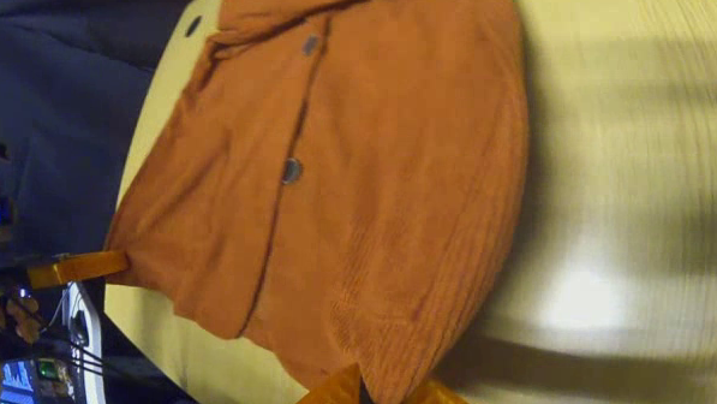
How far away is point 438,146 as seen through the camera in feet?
0.696

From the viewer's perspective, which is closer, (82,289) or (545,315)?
(545,315)

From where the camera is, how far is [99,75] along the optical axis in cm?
80.4

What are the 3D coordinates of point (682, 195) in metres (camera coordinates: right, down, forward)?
(0.152, -0.003, 0.134)

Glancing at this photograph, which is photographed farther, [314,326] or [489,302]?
[314,326]

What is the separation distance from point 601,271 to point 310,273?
0.183m

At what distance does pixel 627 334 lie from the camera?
13.7 centimetres

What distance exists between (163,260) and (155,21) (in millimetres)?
766

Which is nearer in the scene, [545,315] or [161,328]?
[545,315]

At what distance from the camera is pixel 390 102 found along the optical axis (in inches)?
9.92

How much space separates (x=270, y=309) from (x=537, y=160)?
0.220m

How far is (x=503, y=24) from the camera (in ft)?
0.650

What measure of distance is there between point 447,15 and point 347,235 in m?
0.188

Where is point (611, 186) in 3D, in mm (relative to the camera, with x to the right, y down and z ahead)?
(124, -8, 159)

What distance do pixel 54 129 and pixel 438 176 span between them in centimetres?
109.7

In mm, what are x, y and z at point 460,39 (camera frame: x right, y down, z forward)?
(66, -121, 225)

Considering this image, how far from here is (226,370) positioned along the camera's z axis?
309 mm

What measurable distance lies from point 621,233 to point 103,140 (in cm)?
117.2

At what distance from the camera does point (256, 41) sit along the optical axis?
1.286 feet

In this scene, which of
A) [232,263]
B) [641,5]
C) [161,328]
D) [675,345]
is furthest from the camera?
[161,328]

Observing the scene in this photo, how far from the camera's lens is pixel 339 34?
309 millimetres

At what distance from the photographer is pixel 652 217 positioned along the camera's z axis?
14.3cm

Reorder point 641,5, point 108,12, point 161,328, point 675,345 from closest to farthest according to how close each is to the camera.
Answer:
point 675,345, point 641,5, point 161,328, point 108,12
